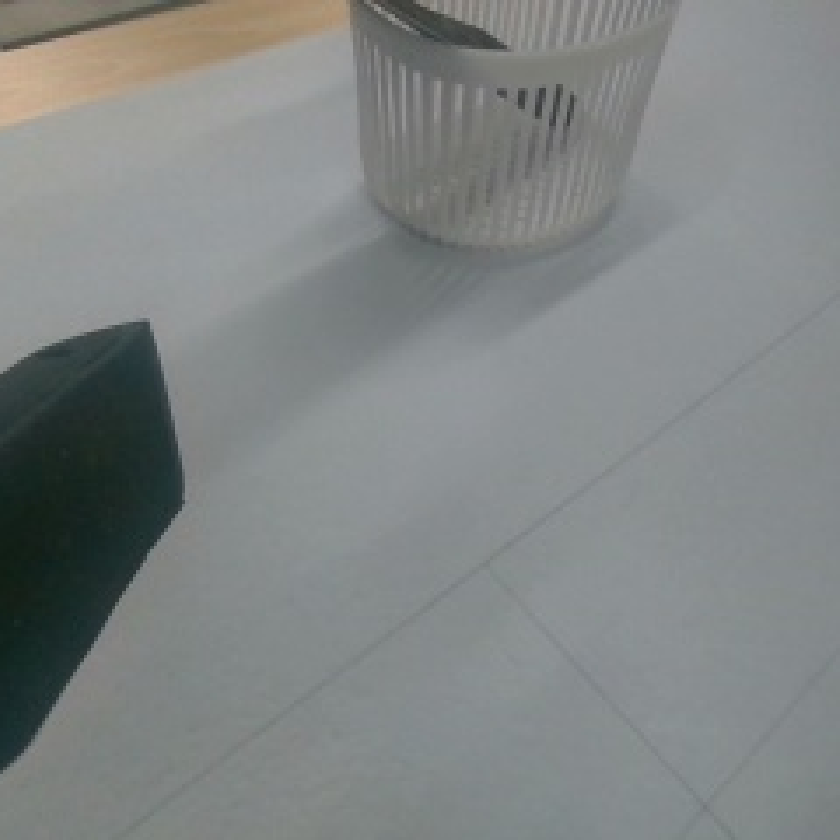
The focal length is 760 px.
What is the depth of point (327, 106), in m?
0.382
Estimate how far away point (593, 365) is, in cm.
29.7
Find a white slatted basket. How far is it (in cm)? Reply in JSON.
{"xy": [495, 131], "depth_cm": 27.3}
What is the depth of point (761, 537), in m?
0.259
